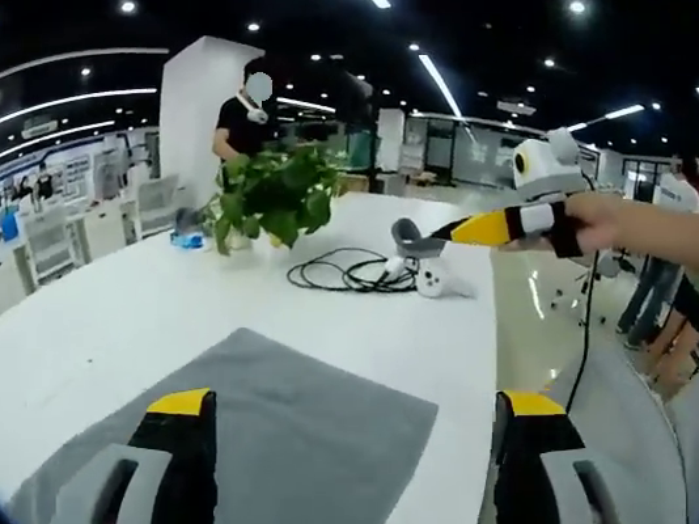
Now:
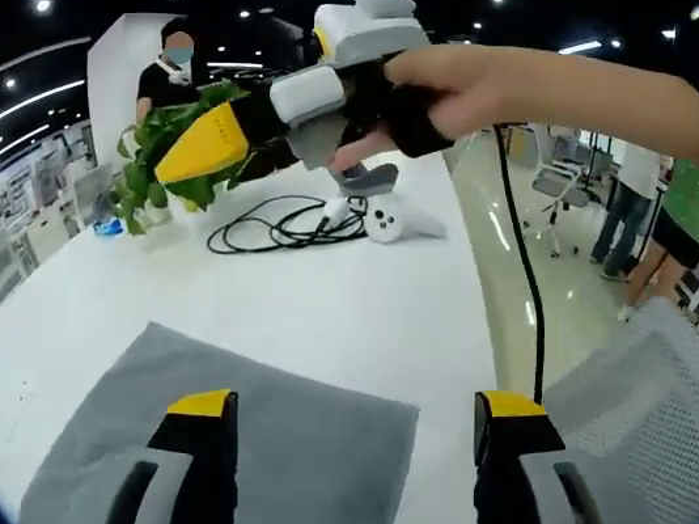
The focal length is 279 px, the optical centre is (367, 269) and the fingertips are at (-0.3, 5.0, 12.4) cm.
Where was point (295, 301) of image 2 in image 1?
[361, 330]
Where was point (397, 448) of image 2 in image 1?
[417, 435]
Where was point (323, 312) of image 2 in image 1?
[381, 340]
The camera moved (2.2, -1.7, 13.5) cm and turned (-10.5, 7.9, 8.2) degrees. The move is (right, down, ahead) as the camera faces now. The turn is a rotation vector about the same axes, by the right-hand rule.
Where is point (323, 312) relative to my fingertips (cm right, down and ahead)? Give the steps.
Match in image 1: (381, 340)
Lens distortion: small
With the camera's turn undone = (381, 340) rotated by (10.5, -7.9, -8.2) degrees = (349, 288)
Shift in x = 349 - 323 = 26 px
Pixels from centre = 349 - 367 = -18 px
Depth = (focal length * move right - pixels from centre * move ahead) / shift = (279 * 2.2 - (-18) * 13.5) / 26 = (613.8 - (-243)) / 26 = 856.8 / 26 = 33.0 cm
Right of the camera = (x - centre x) * depth / focal length = (323 - 367) * 33.0 / 279 = -5.2 cm
Down from the camera = (y - centre y) * depth / focal length = (312 - 269) * 33.0 / 279 = 5.1 cm
Offset = (right, down, depth) - fingertips = (-5.2, 5.1, 33.0) - (-0.3, 5.0, 12.4) = (-4.9, 0.1, 20.6) cm
Between the fingers? no
